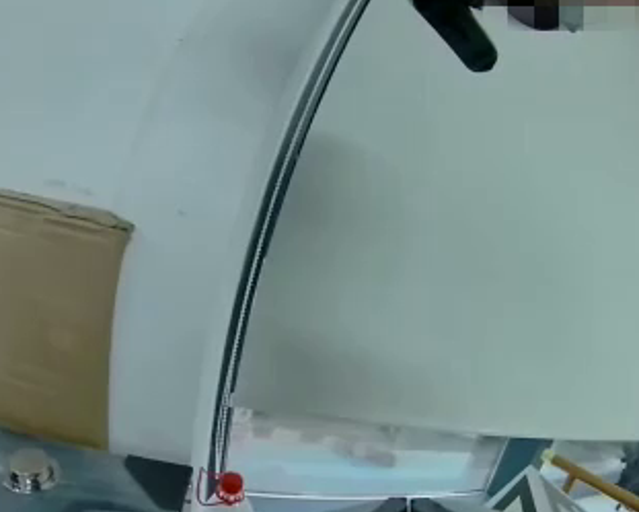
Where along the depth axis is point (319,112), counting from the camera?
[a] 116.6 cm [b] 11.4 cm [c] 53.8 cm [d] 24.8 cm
c
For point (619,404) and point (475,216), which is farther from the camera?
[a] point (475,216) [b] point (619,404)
b
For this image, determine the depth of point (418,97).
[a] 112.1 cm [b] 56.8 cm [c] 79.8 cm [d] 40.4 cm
b
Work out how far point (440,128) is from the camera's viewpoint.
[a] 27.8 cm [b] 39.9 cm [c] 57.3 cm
c
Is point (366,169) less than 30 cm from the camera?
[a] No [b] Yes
a
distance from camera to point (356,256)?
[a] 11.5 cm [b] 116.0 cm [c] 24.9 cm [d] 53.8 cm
d
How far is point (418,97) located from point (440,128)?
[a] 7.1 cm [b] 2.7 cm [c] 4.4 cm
a
